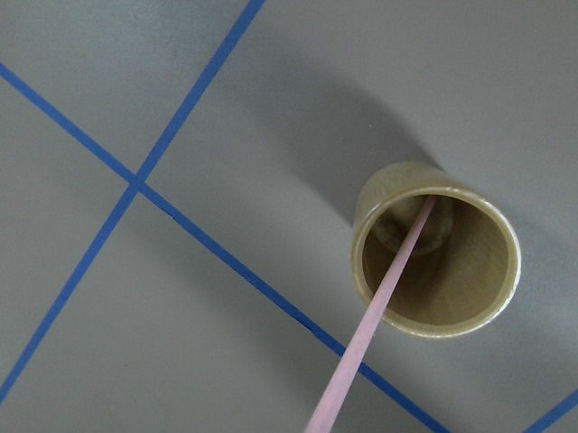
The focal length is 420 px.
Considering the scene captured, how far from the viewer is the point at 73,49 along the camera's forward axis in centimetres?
35.2

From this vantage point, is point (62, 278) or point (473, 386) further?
point (62, 278)

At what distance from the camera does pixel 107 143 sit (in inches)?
14.35

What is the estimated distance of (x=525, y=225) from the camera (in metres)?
0.32

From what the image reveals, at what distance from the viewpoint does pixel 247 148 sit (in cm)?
34.3

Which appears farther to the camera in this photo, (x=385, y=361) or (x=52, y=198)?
(x=52, y=198)

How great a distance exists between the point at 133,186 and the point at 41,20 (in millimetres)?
158

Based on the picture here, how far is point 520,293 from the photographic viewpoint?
0.33 m

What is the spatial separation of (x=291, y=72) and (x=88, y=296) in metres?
0.28

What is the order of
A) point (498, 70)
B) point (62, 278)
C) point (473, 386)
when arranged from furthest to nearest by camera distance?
point (62, 278) > point (473, 386) > point (498, 70)

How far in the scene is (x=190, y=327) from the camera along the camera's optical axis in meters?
0.39

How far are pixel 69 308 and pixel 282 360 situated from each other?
0.711 feet

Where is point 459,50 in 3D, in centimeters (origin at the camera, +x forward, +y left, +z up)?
(29.8, -12.1, 11.8)

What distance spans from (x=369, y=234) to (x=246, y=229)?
10.4cm

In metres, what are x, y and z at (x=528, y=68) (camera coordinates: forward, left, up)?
(0.293, -0.168, 0.104)

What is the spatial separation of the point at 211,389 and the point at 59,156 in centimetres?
25.8

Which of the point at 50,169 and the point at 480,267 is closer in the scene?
the point at 480,267

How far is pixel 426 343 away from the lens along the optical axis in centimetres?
34.9

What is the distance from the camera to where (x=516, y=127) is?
30.2 centimetres

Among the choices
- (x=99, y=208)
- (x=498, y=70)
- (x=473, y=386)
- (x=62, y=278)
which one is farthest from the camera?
(x=62, y=278)

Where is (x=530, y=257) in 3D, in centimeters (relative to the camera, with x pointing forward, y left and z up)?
(31.9, -18.4, -3.2)

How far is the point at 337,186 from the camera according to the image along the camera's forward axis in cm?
33.5

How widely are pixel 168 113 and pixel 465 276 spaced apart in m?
0.26
